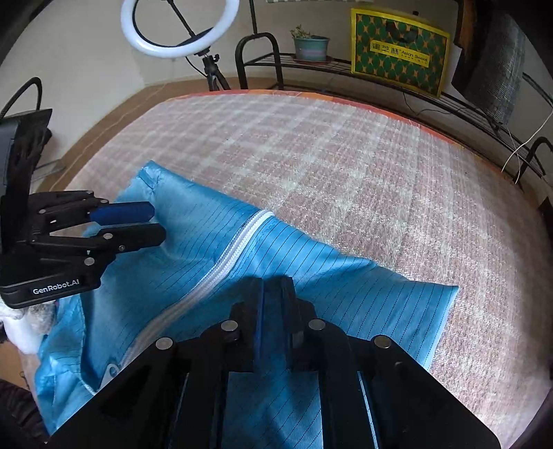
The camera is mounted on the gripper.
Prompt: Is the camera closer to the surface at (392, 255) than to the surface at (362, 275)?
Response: no

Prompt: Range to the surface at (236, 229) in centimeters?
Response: 13.2

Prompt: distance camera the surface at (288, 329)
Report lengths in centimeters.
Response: 7.3

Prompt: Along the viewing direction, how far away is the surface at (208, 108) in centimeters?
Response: 31.1

